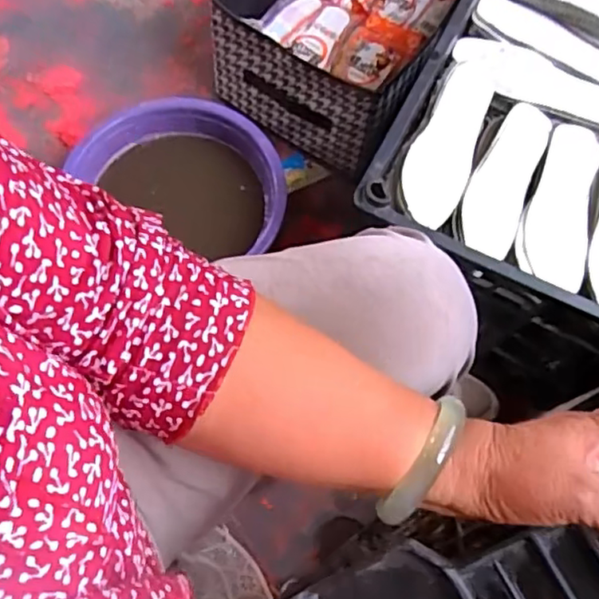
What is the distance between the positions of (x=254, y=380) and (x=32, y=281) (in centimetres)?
11.5

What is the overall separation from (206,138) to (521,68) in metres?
0.432

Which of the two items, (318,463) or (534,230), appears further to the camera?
(534,230)

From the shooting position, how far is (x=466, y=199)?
0.706 meters

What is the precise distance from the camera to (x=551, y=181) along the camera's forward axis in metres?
0.736

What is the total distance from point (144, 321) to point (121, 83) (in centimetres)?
87.7

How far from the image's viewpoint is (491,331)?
736mm

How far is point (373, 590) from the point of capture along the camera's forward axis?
330 mm

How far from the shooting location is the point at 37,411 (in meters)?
0.232

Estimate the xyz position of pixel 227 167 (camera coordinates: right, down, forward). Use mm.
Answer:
(-106, -194, 900)

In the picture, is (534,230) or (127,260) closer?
(127,260)

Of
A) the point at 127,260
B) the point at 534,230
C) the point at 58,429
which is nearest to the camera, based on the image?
the point at 58,429

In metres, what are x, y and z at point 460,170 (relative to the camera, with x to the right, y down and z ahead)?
(0.197, -0.159, 0.760)

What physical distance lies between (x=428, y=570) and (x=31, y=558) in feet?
0.666

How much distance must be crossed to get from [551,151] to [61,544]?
696 millimetres

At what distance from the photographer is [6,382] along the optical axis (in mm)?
216

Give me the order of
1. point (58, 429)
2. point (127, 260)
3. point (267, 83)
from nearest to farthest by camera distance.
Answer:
point (58, 429) < point (127, 260) < point (267, 83)

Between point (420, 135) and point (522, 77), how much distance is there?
0.166 meters

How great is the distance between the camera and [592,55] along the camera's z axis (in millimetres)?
782

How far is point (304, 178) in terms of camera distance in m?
0.945

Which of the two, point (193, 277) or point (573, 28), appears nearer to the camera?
point (193, 277)

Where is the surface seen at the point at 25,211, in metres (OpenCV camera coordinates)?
(-0.111, -0.035, 0.246)

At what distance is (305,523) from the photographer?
76.1cm
